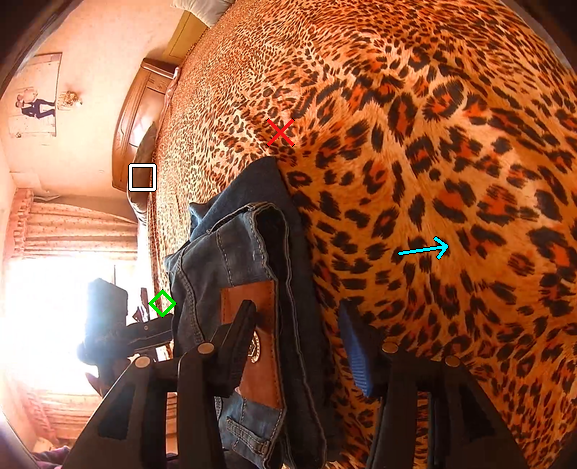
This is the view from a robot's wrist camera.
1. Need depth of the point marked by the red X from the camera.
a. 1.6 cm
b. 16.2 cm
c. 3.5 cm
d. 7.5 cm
b.
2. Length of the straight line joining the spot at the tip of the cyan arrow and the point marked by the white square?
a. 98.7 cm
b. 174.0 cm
a.
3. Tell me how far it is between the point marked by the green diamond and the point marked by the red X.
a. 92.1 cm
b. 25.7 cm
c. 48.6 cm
c.
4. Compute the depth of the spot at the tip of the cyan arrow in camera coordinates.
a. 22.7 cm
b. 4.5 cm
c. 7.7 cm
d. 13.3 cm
c.
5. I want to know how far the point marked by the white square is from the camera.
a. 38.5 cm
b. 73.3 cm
b.
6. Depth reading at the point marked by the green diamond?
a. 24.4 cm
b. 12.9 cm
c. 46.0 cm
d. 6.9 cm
c.
